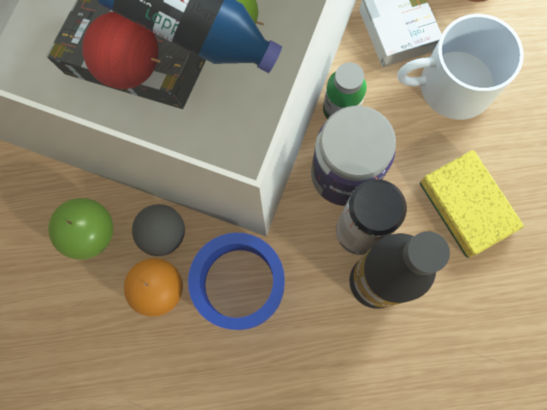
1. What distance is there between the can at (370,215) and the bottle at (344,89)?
Best guess: 15.3 cm.
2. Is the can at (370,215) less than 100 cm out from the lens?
Yes
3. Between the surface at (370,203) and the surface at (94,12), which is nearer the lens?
The surface at (370,203) is in front.
